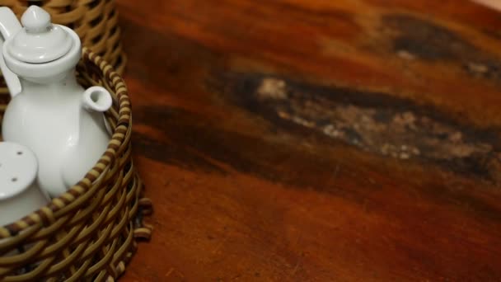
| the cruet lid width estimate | 1.5 inches |
